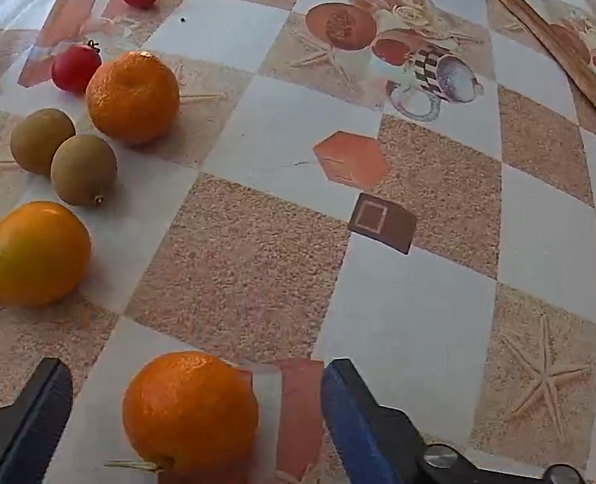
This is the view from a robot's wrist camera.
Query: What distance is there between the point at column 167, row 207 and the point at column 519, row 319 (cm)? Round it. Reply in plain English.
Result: Straight line: 14 cm.
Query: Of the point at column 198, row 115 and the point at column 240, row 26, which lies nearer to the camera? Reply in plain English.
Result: The point at column 198, row 115, by the look of it.
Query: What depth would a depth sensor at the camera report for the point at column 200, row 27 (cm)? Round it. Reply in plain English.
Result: About 22 cm.
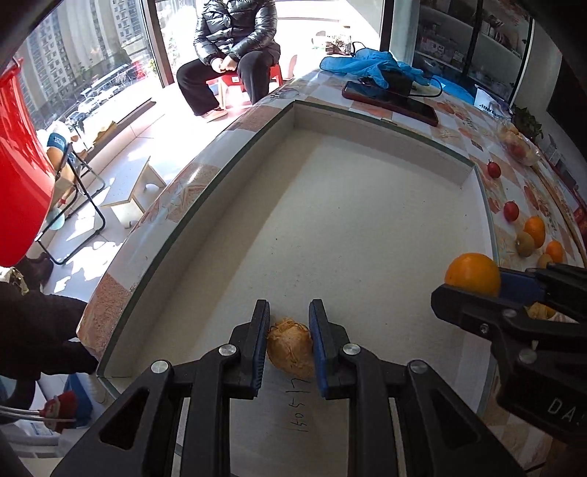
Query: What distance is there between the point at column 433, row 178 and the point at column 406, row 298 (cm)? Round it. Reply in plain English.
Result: Straight line: 14 cm.
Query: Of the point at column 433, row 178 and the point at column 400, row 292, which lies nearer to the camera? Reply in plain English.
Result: The point at column 400, row 292, by the look of it.
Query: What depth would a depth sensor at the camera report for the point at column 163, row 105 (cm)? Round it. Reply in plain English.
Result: About 124 cm.
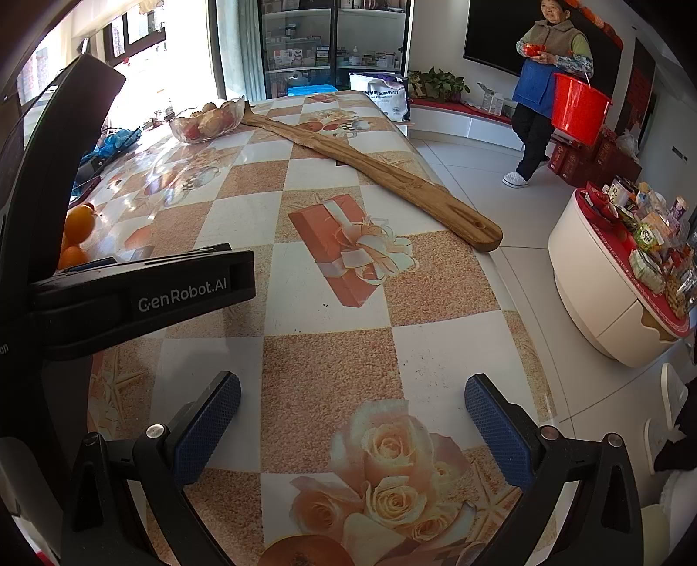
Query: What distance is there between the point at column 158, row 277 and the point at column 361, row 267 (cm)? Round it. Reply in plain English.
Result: Straight line: 11 cm.
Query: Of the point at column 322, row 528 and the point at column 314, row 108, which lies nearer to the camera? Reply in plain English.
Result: The point at column 322, row 528, by the look of it.
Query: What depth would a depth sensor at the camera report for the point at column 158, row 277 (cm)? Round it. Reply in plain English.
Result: About 7 cm.
